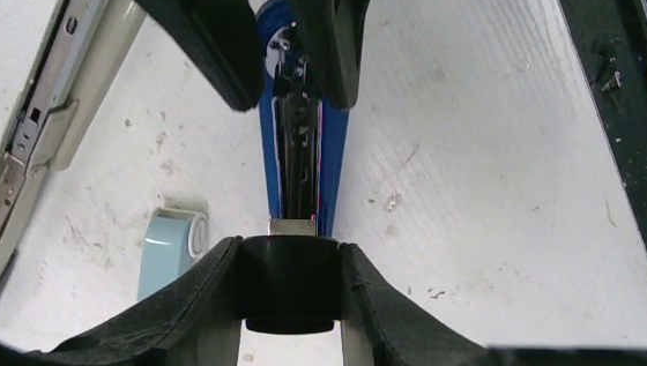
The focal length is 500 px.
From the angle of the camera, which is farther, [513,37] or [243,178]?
[243,178]

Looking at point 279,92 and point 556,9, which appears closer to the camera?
point 279,92

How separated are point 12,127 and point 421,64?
0.215 m

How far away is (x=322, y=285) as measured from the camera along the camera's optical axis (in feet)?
0.420

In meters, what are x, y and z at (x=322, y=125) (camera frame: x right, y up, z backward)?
(0.000, 0.018, -0.162)

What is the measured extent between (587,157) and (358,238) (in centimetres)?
12.4

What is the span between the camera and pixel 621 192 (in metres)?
0.254

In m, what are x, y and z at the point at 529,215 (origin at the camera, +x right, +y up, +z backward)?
(0.108, -0.017, -0.265)

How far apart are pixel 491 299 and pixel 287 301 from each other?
0.640 ft

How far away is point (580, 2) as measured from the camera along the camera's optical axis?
0.752 feet

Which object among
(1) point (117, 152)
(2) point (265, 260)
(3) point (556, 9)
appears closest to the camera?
(2) point (265, 260)

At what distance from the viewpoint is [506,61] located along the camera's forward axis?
0.241m

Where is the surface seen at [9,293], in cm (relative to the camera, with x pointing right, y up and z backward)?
(-21.8, -7.7, -33.6)

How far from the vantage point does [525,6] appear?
0.231 m

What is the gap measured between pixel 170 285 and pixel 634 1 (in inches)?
9.23

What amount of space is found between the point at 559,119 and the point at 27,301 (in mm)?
351

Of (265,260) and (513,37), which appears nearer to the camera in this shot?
(265,260)

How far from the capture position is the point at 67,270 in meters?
0.322

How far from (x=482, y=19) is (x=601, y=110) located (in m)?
0.074

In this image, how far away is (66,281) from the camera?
1.065ft

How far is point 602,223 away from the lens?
26.1cm

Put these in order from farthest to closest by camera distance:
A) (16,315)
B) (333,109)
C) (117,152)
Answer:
(16,315) → (117,152) → (333,109)

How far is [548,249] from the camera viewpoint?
0.887ft
